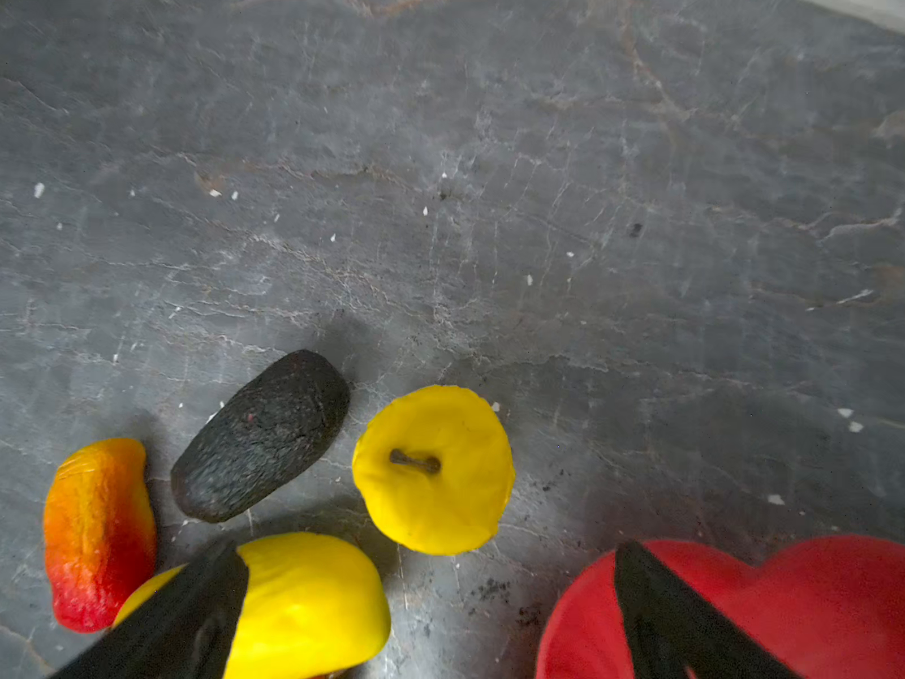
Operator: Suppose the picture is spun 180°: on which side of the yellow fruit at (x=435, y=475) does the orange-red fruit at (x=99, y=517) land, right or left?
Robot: right
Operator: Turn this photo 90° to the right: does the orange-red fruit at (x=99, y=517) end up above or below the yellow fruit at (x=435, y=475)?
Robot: above
